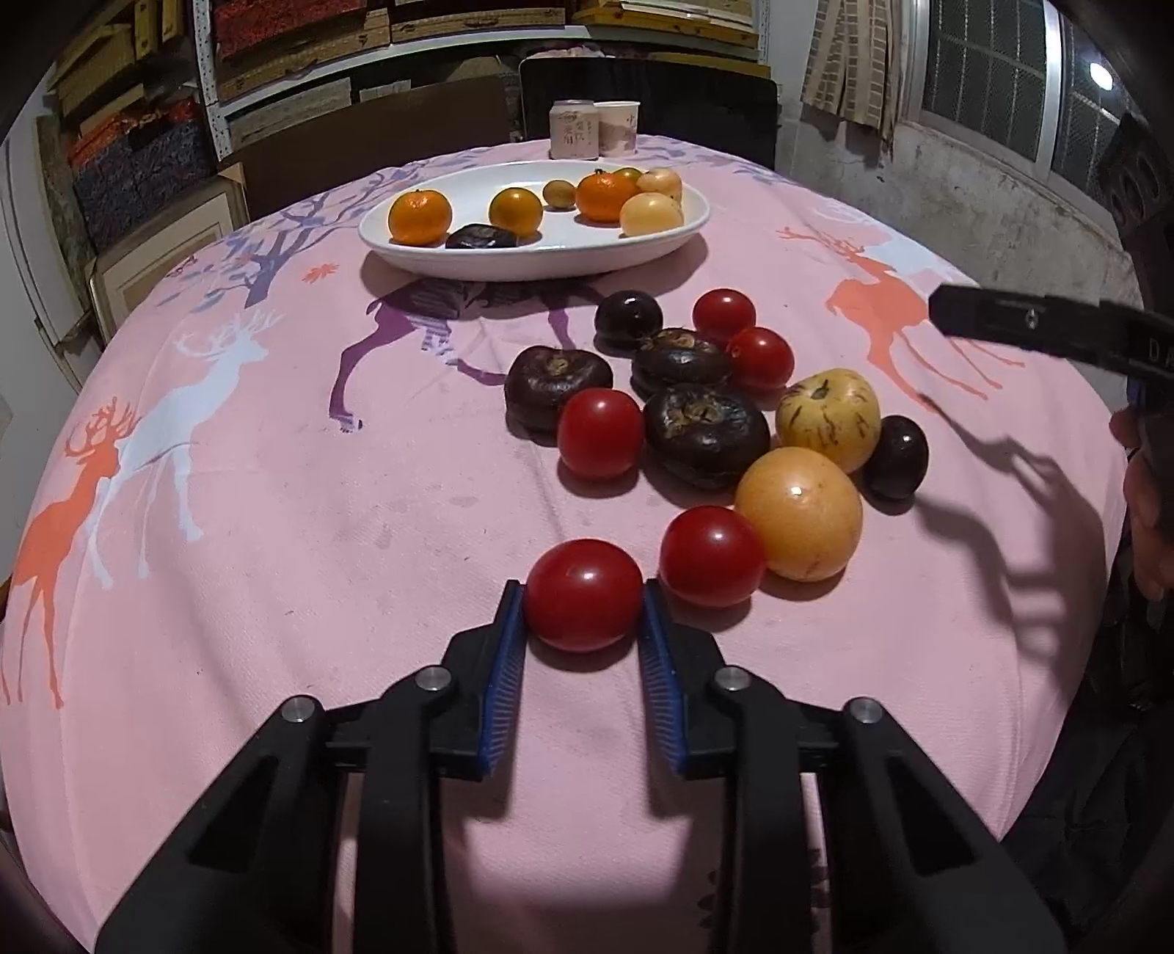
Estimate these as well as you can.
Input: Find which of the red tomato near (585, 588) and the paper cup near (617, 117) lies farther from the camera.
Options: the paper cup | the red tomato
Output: the paper cup
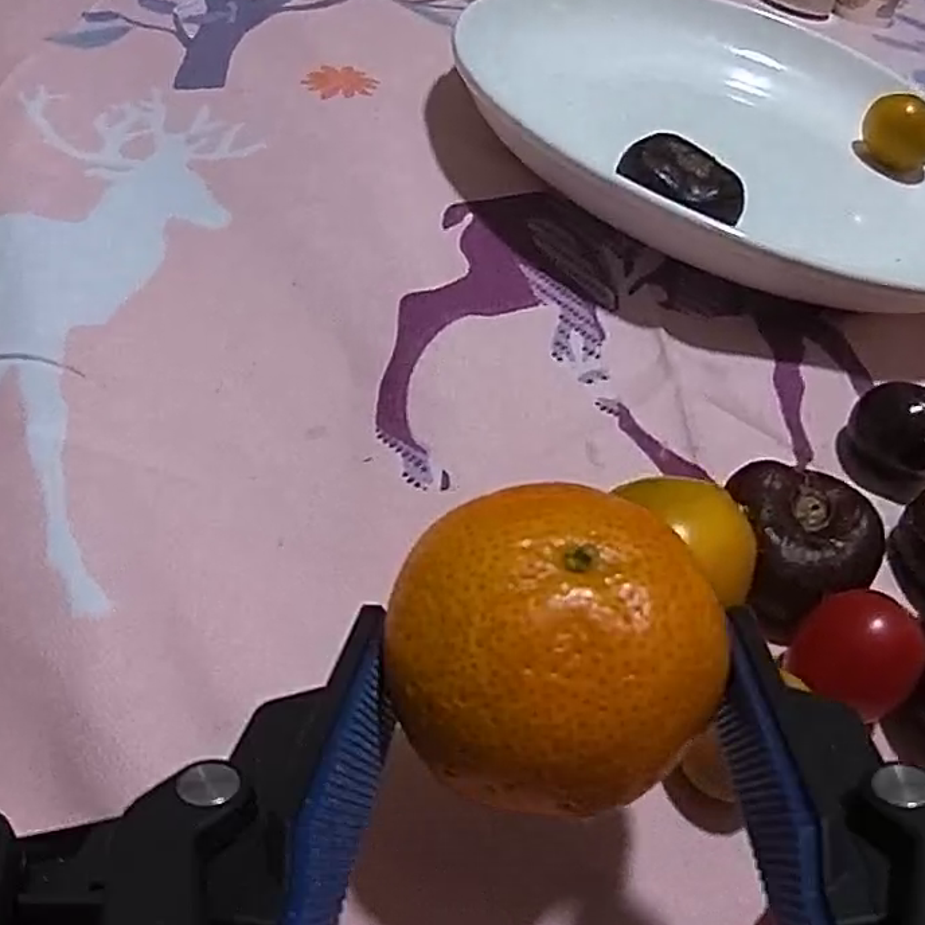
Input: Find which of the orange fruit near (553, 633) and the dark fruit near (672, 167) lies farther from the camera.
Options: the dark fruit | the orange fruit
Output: the dark fruit
